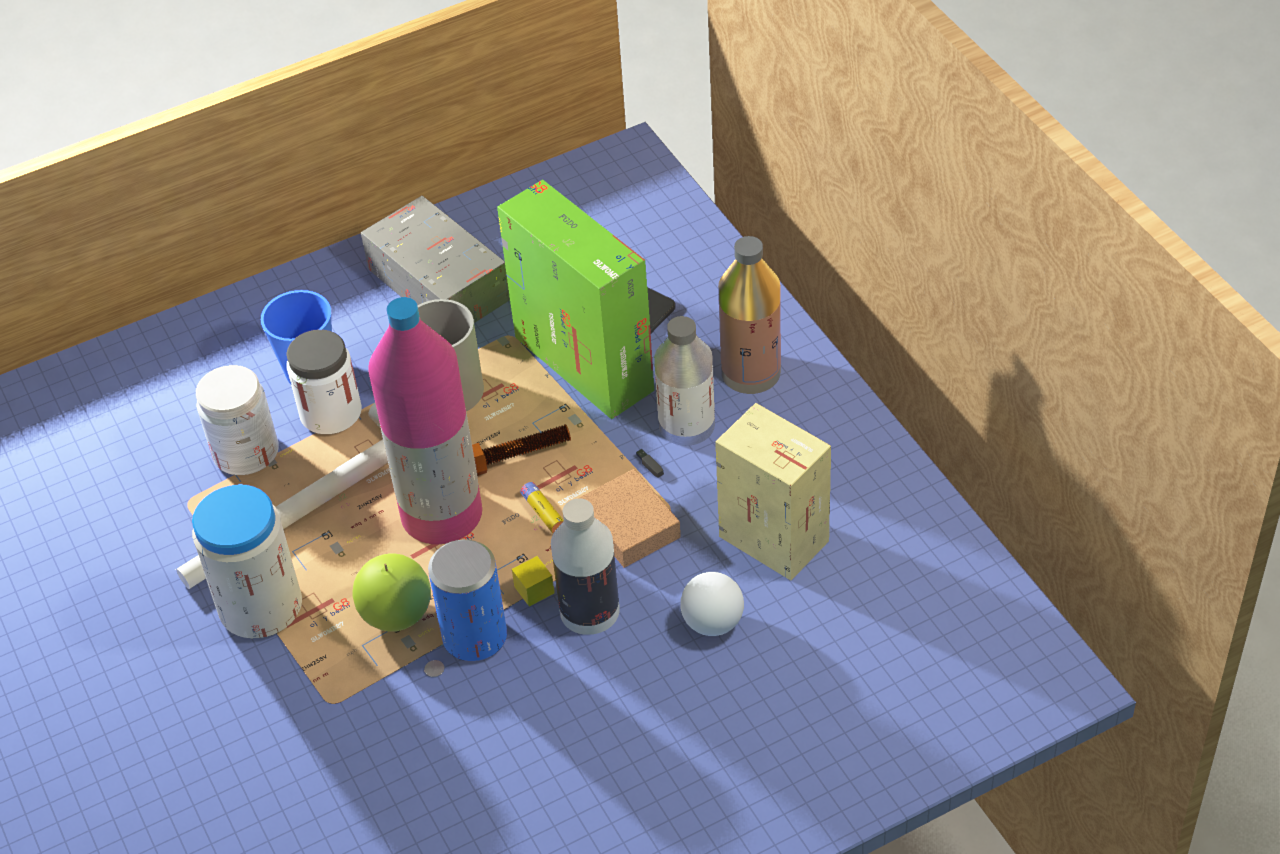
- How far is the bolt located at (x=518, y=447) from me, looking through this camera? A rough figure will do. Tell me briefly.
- About 2.3 m.
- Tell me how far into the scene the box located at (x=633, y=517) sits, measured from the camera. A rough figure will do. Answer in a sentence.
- I'd estimate 2.2 m.
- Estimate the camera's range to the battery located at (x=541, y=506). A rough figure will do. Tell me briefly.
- About 2.3 m.
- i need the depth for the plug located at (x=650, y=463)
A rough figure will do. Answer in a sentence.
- I'd estimate 2.3 m.
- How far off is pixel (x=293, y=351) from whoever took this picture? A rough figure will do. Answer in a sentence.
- I'd say 2.3 m.
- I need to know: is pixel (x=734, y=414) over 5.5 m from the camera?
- Nope
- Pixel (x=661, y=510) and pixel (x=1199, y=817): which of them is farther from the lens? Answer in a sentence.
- I think pixel (x=1199, y=817).
